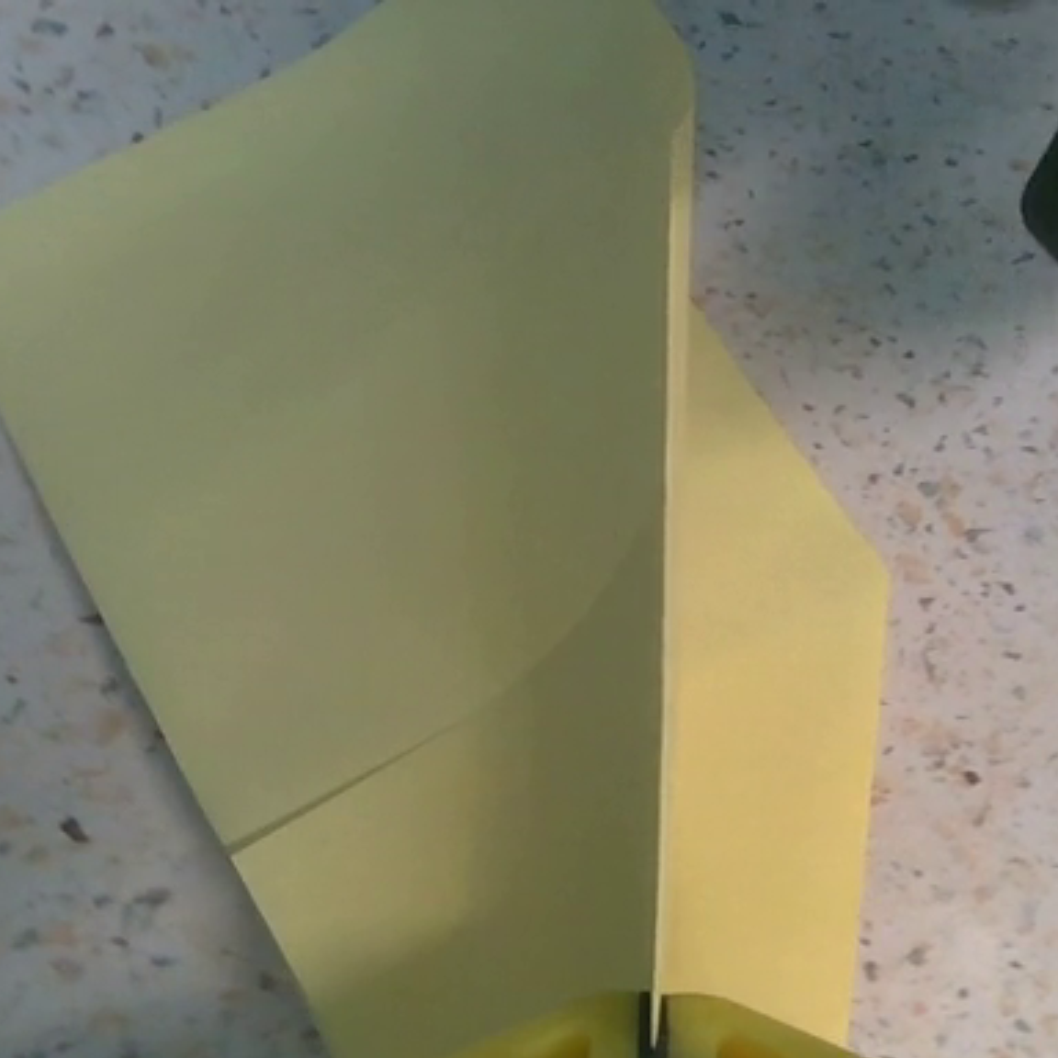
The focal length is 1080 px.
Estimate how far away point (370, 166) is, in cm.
16.2
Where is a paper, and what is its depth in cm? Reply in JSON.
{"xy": [348, 365], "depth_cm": 14.8}
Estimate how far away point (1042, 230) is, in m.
0.111
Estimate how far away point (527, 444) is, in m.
0.149
